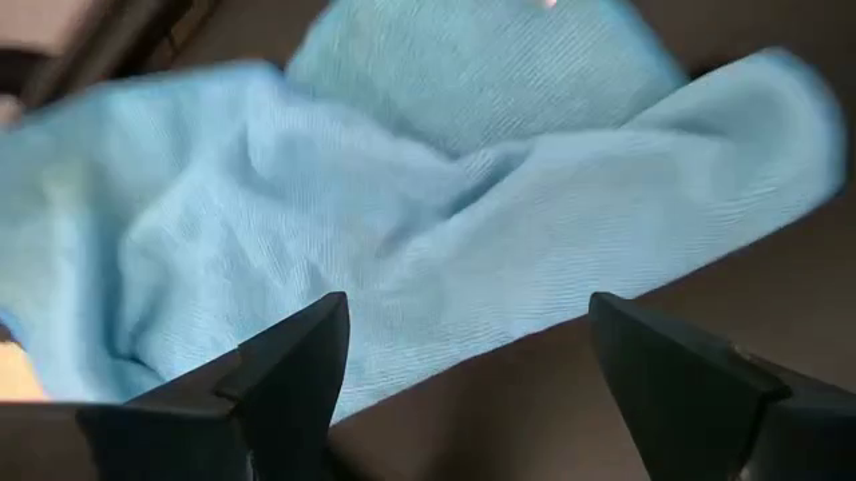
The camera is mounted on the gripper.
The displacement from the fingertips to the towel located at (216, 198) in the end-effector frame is four inches left, zero inches up and four inches forward.
